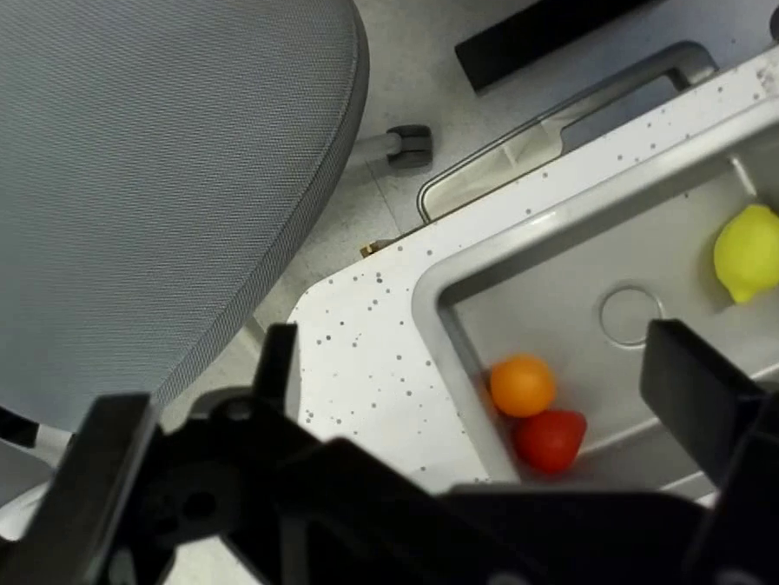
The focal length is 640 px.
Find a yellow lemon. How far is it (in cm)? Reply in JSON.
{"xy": [754, 253], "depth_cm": 37.3}
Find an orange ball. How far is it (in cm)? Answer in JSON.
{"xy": [523, 385], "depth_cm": 39.5}
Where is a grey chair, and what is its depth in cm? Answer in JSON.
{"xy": [98, 159], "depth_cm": 49.1}
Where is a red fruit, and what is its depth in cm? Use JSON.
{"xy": [550, 441], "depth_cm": 38.6}
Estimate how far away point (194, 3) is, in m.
0.482
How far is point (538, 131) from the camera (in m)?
0.486
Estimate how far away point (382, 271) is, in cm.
38.4
